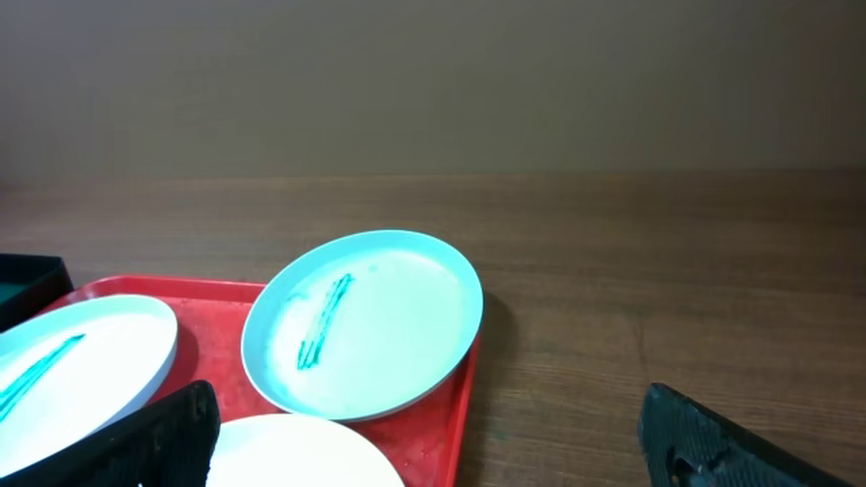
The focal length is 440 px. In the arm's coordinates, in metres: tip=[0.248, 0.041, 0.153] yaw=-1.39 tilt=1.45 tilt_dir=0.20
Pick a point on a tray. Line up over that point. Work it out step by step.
Tray: pixel (416, 434)
Where the gripper would land: below the image
Gap right in the image: about -0.024 m
Gap up in the image: about 0.106 m
Image right, in the arm's axes = (cos(yaw), sin(yaw)) = (cos(-1.39), sin(-1.39)) = (0.180, -0.984)
Image up, in the arm's axes = (-sin(yaw), cos(yaw)) = (0.984, 0.180)
Move = gap right * image right + gap up * image up = -0.024 * (0.180, -0.984) + 0.106 * (0.984, 0.180) = (0.100, 0.043) m
Goal = tip + move = (0.248, 0.041) + (0.100, 0.043) = (0.348, 0.084) m
Length of the move = sqrt(0.100^2 + 0.043^2) = 0.109 m
Lined up already (within 0.02 m)? 0.109 >= 0.02, so no
